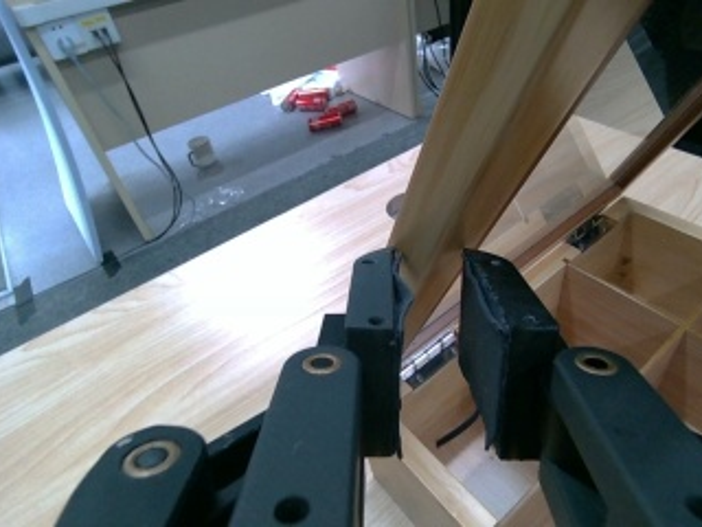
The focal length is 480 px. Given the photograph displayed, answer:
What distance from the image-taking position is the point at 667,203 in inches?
15.73

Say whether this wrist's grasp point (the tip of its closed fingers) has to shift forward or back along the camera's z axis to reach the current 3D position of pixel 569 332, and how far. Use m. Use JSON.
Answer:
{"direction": "forward", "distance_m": 0.179}

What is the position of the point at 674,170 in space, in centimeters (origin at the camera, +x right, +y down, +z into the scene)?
(31.1, -9.0, 43.2)

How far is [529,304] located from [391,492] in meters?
0.206

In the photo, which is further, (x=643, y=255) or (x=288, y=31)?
(x=288, y=31)

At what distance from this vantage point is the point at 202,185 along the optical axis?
6.118ft

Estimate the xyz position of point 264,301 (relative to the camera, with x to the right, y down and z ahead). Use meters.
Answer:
(-0.070, 0.031, 0.394)

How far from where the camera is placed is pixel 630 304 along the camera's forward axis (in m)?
0.244

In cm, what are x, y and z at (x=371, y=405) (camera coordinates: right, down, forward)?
(0.4, 2.3, 7.8)

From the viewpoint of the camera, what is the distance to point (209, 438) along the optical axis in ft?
1.013

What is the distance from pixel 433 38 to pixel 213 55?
4.007 ft

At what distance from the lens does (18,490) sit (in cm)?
30.6

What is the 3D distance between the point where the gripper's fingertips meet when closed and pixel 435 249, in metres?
0.011

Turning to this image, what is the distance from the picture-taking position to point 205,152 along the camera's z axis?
196.5 centimetres

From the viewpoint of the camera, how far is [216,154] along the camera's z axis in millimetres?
2049

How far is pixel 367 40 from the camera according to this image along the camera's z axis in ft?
5.849

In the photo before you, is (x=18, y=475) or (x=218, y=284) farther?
(x=218, y=284)

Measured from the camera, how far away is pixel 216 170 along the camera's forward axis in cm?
194.9

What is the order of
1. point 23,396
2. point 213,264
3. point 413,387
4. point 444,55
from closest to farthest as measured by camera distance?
point 413,387 < point 23,396 < point 213,264 < point 444,55

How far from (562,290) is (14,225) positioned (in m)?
2.101

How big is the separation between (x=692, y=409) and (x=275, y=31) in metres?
1.622

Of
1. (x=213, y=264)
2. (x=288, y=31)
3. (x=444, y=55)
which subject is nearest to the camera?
(x=213, y=264)

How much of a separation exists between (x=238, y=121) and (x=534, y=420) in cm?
237.0

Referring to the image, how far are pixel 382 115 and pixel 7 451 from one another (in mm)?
1973

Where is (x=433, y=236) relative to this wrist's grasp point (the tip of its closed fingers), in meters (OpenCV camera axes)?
(0.001, -0.014, -0.001)

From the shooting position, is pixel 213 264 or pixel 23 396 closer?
pixel 23 396

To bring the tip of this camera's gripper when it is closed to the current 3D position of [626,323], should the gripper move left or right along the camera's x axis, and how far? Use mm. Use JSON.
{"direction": "right", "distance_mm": 134}
